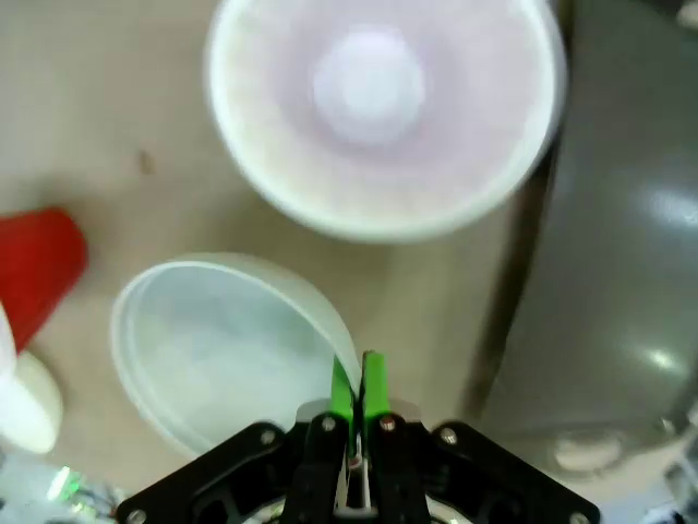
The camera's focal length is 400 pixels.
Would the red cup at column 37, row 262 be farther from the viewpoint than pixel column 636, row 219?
no
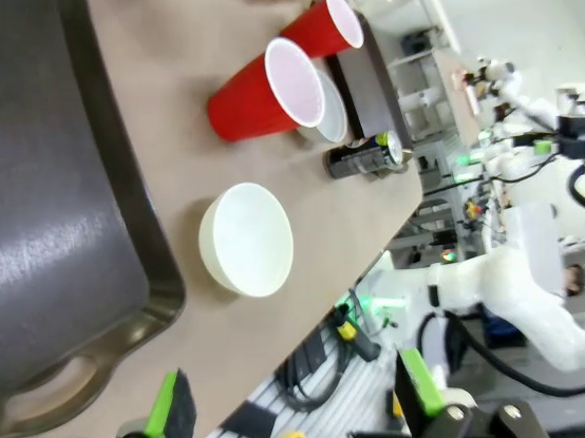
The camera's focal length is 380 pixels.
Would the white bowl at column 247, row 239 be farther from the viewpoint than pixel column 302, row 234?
no
